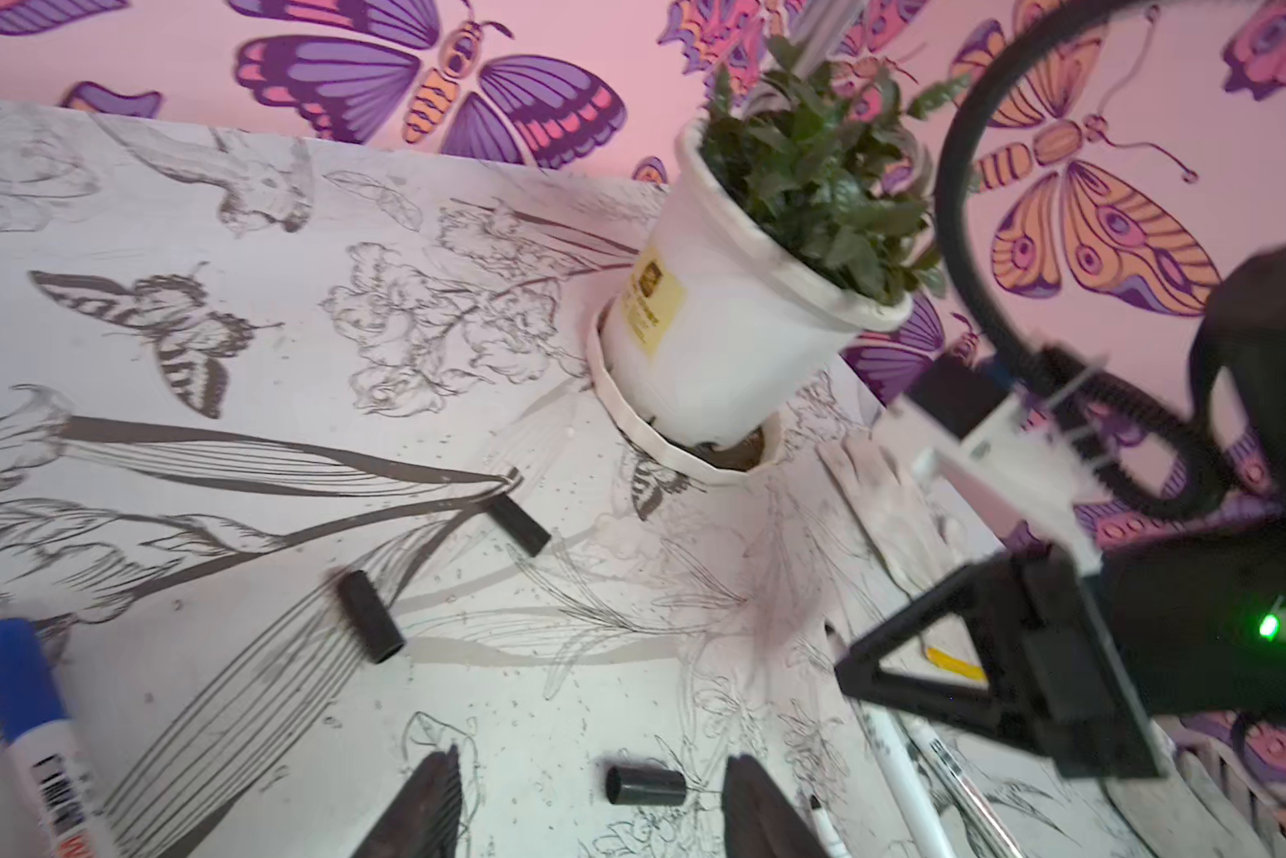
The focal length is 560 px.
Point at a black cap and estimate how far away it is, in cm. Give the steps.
Location: (635, 784)
Edges: (605, 785), (686, 785)
Span in pixels = 686 - 605 = 81 px
Real span ≈ 3.6 cm
Distance from the camera = focal length · real span / span in pixels = 560 · 3.6 / 81 = 24.9 cm
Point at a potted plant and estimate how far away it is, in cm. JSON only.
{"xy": [784, 259], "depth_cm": 27.4}
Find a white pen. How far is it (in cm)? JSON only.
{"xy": [890, 746], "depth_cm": 32.1}
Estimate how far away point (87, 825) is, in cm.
15.5
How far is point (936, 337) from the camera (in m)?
0.594
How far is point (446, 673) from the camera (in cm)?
23.4
